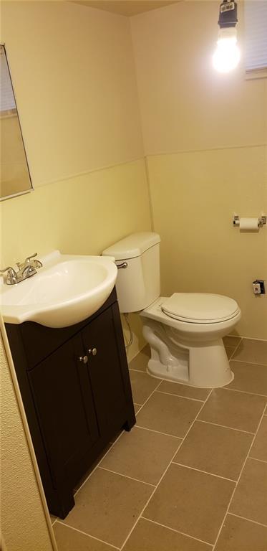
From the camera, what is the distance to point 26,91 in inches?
74.4

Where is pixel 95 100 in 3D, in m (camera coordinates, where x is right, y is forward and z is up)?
(-0.20, 2.35, 0.94)

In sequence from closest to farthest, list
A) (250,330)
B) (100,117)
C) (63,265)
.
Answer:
(63,265) < (100,117) < (250,330)

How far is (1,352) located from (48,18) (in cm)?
169

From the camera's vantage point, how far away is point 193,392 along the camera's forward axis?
2.44 metres

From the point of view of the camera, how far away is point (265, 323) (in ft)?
9.26

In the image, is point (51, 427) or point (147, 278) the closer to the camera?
point (51, 427)

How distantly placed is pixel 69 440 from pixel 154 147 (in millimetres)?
1863

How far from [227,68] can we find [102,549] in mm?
2056

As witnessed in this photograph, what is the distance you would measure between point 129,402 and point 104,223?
98 centimetres

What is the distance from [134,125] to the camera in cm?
274

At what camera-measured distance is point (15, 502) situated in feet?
3.29

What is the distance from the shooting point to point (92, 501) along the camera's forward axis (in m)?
1.83

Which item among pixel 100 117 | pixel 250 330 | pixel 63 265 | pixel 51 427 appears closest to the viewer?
pixel 51 427

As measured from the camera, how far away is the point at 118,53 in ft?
8.29

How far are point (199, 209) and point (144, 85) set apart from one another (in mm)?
839

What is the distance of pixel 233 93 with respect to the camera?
8.11ft

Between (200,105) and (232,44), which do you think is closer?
(232,44)

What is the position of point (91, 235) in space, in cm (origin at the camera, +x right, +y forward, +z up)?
(-23, 238, 22)

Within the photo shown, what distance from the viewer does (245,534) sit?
1.60m

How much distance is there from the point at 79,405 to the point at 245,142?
67.5 inches

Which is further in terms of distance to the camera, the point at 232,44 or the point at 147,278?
the point at 147,278

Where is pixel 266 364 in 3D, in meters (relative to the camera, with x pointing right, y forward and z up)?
(0.79, 2.62, -0.53)
